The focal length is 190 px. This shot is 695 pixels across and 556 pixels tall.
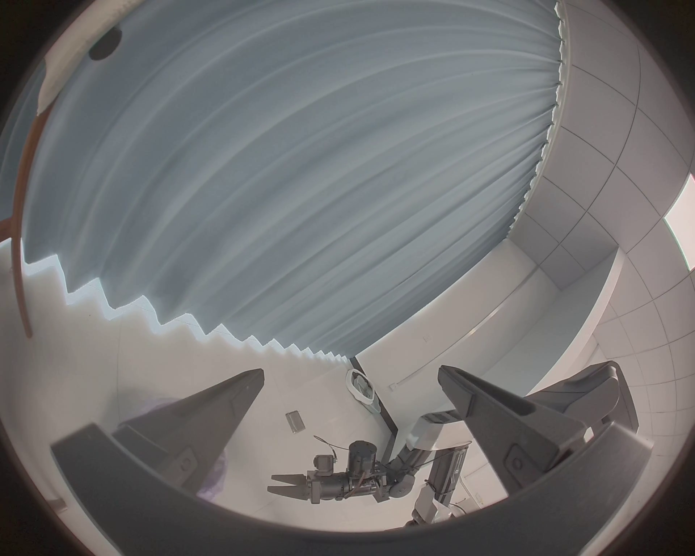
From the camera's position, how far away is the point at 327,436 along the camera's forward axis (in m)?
0.95

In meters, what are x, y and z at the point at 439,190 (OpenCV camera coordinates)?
(0.444, -0.423, 0.799)

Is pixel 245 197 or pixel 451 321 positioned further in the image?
pixel 451 321

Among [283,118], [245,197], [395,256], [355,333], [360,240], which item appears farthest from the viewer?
[355,333]

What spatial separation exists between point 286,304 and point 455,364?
2099 mm

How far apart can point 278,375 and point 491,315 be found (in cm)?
232.8

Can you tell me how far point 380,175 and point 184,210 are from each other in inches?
25.48

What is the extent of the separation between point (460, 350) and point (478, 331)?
12.72 inches

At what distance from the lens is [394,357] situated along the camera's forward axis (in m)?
2.18

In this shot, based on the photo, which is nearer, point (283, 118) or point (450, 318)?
point (283, 118)

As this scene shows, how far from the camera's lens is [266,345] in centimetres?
111.8

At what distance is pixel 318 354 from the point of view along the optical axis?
1.68m

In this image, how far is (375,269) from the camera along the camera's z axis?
1046 mm

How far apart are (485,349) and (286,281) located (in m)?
2.27

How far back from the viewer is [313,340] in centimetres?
134.5

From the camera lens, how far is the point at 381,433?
1.57 m

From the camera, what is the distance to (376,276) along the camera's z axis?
3.635 feet

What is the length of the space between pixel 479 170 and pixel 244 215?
115.4cm

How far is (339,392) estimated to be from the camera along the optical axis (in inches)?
58.80

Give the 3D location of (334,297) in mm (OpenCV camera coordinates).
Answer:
(-69, 104, 1051)

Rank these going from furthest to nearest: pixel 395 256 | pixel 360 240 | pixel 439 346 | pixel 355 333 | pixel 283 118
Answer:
pixel 439 346
pixel 355 333
pixel 395 256
pixel 360 240
pixel 283 118

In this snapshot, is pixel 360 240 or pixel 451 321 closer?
pixel 360 240

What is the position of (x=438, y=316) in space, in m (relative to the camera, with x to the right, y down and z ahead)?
(1.124, 0.459, 2.147)
